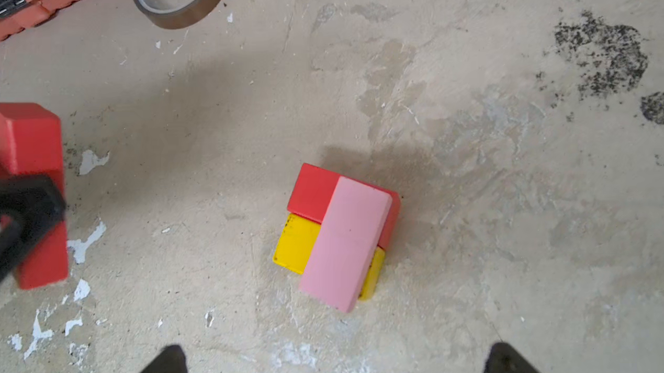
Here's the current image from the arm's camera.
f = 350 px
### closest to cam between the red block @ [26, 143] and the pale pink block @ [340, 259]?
The closer one is the red block.

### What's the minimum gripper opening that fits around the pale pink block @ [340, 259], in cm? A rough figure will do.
3 centimetres

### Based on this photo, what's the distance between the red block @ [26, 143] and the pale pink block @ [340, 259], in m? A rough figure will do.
I get 0.13 metres.

